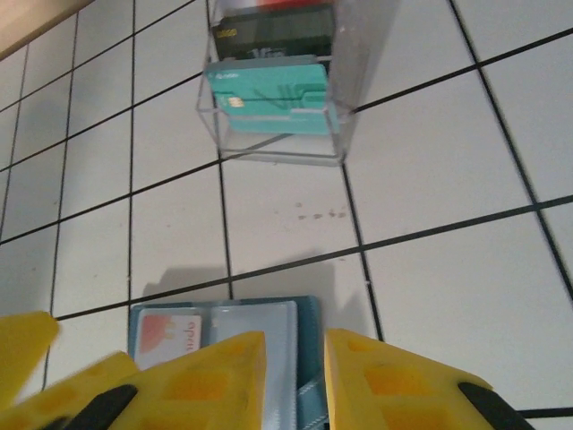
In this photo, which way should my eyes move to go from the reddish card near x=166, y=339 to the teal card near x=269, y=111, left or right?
Right
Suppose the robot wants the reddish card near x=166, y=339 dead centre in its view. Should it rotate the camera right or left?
Left
